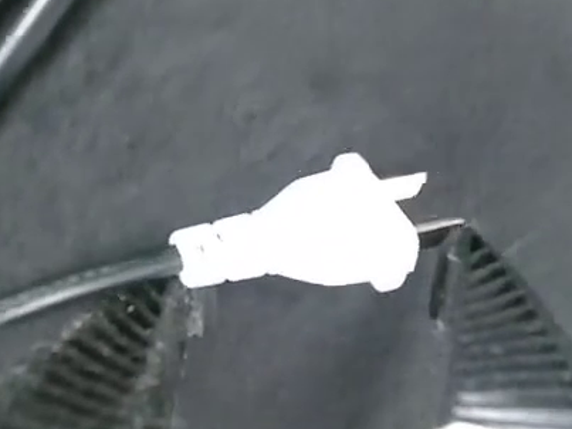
### Please report the distance between the lens and the black counter @ 511,2.
[A] 128 mm [B] 536 mm [C] 262 mm [D] 1099 mm
A

### Looking at this photo, what's the depth of the white two-prong plug @ 298,233?
[A] 59 mm [B] 115 mm
B

### Who is nearer to the camera, pixel 97,245 or pixel 222,428?
[A] pixel 97,245 [B] pixel 222,428
A

### does pixel 400,97 sit closer to the lens than pixel 105,34 does
[A] Yes [B] No
B

### Which of the two, pixel 243,317 or pixel 56,188, is further from the camera?
[A] pixel 243,317 [B] pixel 56,188
A

